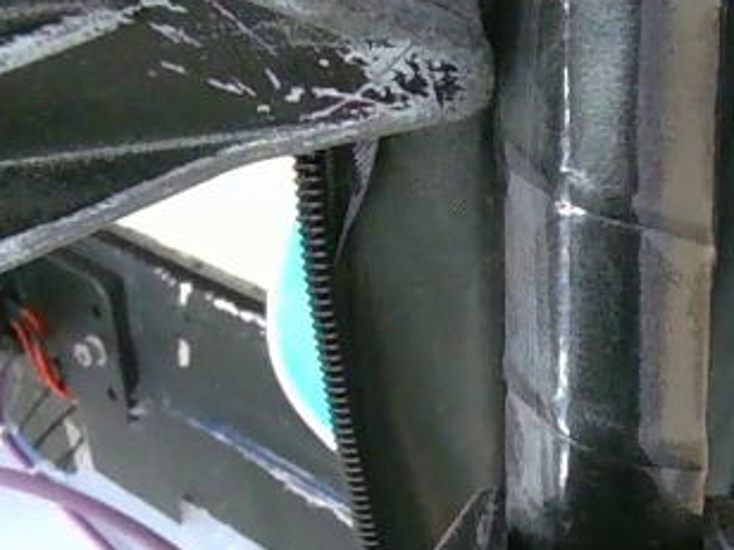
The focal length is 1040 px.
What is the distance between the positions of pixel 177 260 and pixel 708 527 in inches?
13.00

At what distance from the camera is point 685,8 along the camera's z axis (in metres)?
0.102

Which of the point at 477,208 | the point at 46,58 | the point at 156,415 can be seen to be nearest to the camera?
the point at 46,58

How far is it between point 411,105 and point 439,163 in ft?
0.064

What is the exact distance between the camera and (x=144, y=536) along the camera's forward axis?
1.700 ft

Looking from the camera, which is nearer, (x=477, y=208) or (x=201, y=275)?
(x=477, y=208)

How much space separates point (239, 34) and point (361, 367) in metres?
0.058

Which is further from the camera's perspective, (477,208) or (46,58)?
(477,208)

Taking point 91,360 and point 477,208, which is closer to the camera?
point 477,208

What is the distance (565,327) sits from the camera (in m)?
0.110

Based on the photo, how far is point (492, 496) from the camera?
0.135 meters

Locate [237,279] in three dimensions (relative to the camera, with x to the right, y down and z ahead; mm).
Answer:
(-45, 3, 401)

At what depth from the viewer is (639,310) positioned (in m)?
0.107

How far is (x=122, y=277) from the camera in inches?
17.82

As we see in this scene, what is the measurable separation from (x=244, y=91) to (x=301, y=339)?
0.229m

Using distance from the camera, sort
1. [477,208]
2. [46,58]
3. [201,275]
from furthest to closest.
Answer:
1. [201,275]
2. [477,208]
3. [46,58]

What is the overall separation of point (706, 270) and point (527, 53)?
2.9 cm

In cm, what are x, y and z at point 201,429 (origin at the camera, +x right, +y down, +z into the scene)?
(-6.5, 6.4, 44.2)

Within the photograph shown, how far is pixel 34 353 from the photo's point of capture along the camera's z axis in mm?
515

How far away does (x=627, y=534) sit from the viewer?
110 mm

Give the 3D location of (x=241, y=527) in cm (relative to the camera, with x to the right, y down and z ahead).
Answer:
(-5.1, 10.6, 44.9)

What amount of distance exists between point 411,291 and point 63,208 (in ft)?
0.144

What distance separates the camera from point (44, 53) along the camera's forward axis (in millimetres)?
105
